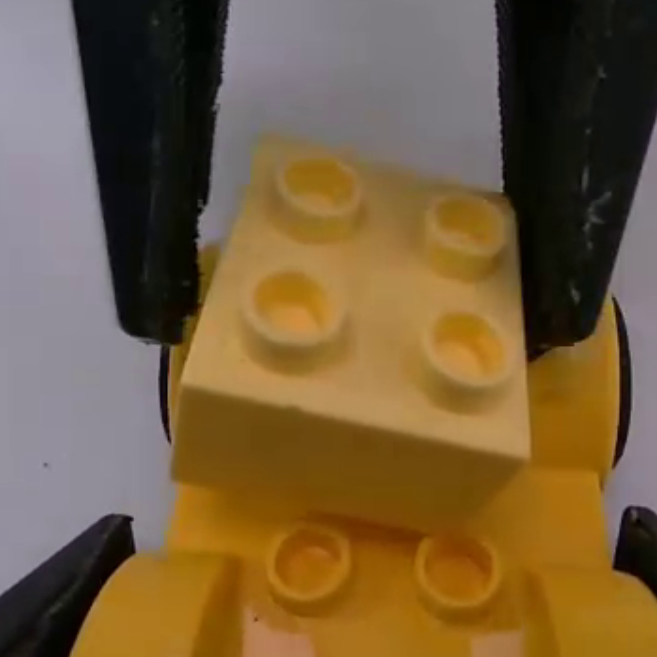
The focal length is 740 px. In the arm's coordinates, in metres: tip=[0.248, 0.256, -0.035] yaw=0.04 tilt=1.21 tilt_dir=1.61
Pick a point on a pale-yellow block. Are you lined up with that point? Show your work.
Pale-yellow block: at (371, 296)
Spot straight below the gripper: (378, 554)
Error right in the image ≈ -0.001 m
Error up in the image ≈ 0.011 m
Image right, in the arm's axes = (cos(yaw), sin(yaw)) = (cos(0.04), sin(0.04)) = (0.999, 0.040)
Image up, in the arm's axes = (-sin(yaw), cos(yaw)) = (-0.040, 0.999)
Move = error right × image right + error up × image up = -0.001 × (0.999, 0.040) + 0.011 × (-0.040, 0.999) = (-0.001, 0.011) m
New position = tip + move = (0.248, 0.256) + (-0.001, 0.011) = (0.247, 0.267) m
Length of the move = √((-0.001)² + 0.011²) = 0.011 m
Lined up (within 0.02 m)? 0.011 < 0.02, so yes
